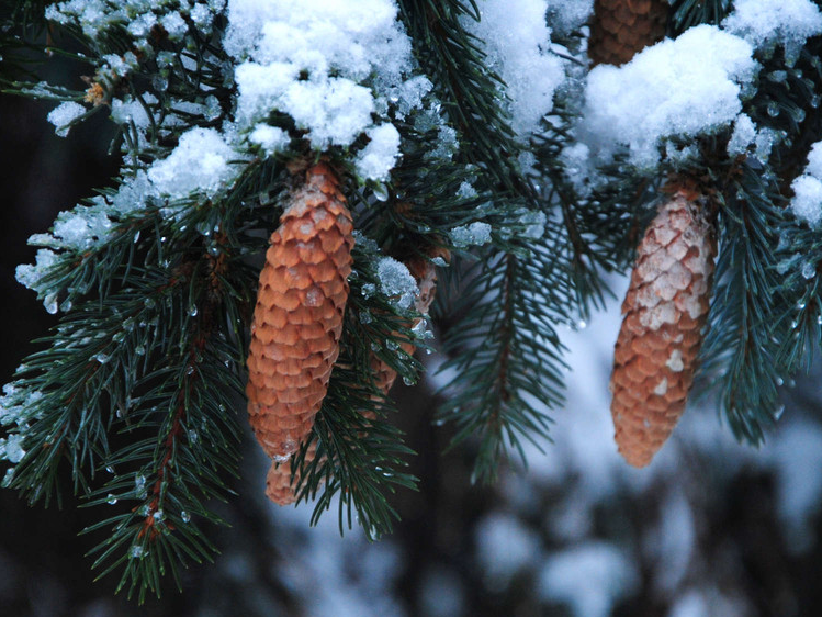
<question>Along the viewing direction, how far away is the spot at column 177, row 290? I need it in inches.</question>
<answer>roughly 14.8 inches</answer>
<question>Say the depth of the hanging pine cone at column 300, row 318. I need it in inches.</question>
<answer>roughly 13.4 inches</answer>
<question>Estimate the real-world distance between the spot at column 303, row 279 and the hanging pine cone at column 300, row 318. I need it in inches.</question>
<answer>roughly 0.6 inches</answer>
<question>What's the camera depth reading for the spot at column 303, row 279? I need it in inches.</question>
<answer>roughly 13.3 inches</answer>
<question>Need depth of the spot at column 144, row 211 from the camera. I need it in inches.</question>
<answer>roughly 14.0 inches</answer>
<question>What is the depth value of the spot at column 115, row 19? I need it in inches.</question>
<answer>roughly 13.0 inches</answer>
